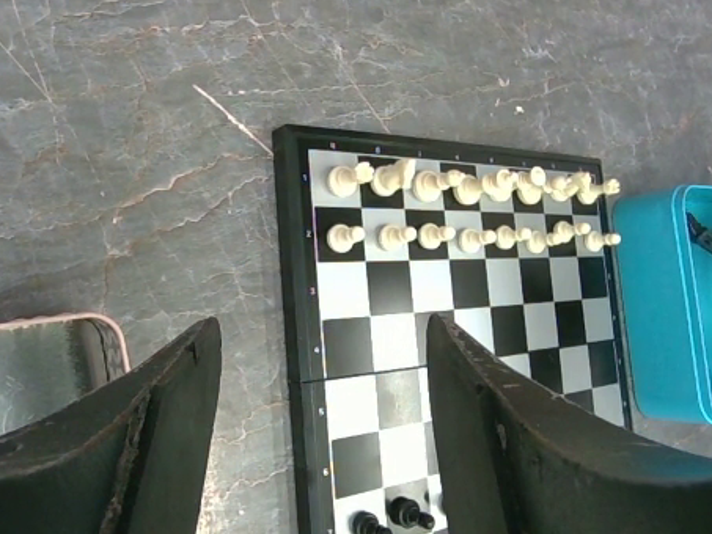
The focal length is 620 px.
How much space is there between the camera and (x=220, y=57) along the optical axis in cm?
33.9

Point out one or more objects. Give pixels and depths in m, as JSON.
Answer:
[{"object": "cream rows", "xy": [467, 198], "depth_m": 0.397}]

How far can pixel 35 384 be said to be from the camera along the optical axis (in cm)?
26.8

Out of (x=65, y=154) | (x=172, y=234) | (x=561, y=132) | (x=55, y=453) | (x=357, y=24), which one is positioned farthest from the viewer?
(x=561, y=132)

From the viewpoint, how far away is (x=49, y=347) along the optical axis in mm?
273

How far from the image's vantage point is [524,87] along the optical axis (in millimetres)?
476

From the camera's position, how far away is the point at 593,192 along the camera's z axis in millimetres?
462

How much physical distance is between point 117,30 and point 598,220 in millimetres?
364

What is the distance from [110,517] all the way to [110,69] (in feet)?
0.93

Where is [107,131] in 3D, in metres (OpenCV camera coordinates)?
(-0.124, -0.068, 0.301)

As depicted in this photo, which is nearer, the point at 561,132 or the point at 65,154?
the point at 65,154

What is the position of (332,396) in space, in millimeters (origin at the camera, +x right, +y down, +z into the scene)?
(-13, 70, 337)

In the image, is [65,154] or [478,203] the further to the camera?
[478,203]

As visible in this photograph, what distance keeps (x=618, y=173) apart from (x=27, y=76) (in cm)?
45.2

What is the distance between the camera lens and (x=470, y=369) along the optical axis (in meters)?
0.11

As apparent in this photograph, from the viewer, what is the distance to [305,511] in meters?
0.33

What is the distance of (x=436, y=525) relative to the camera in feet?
1.20

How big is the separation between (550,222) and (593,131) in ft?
0.40
